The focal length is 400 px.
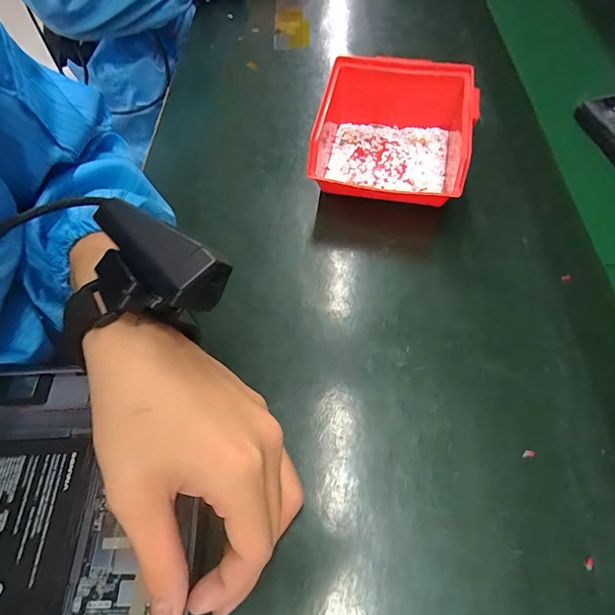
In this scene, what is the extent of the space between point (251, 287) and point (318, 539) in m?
0.179

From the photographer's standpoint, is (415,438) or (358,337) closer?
(415,438)

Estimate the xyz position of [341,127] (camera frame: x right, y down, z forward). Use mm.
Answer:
(35, -180, 403)

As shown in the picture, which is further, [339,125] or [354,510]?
[339,125]

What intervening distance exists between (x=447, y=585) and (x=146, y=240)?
0.241 metres

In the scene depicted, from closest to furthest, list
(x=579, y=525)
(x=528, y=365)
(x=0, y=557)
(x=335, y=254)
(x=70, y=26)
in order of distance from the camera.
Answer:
1. (x=0, y=557)
2. (x=579, y=525)
3. (x=528, y=365)
4. (x=335, y=254)
5. (x=70, y=26)

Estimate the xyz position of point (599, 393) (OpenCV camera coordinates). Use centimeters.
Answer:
(19.5, 5.7, 26.8)

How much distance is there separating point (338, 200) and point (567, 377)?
225 millimetres

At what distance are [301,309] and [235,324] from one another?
2.01 inches

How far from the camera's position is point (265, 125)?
1.357 feet

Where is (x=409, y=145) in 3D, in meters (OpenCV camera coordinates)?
(0.096, -0.153, 0.380)

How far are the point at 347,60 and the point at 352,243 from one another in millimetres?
167

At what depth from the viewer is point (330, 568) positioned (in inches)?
8.71

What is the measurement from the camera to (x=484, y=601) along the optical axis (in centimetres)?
21.4

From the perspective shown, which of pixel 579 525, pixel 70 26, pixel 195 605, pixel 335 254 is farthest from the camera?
pixel 70 26

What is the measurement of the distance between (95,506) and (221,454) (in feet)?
0.342

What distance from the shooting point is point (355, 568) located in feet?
0.727

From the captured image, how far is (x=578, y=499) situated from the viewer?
0.237m

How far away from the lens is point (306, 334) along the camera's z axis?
0.977 feet

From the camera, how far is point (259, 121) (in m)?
0.421

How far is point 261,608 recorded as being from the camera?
214 millimetres

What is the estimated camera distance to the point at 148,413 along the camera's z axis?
0.177m

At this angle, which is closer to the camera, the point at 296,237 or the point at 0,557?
the point at 0,557
